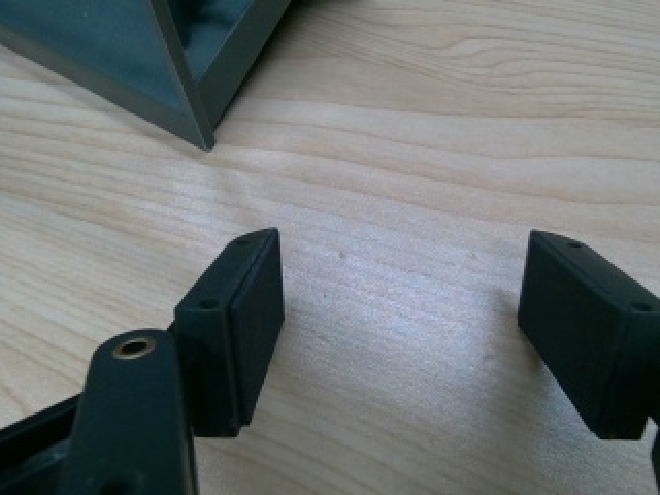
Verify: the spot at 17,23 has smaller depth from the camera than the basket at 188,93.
no
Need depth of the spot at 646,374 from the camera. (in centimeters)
around 6.3 centimeters
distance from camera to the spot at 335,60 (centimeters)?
around 15.0 centimeters
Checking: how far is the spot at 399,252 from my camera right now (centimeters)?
around 11.4 centimeters
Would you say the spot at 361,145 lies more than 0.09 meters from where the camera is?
yes
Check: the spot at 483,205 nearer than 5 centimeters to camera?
no
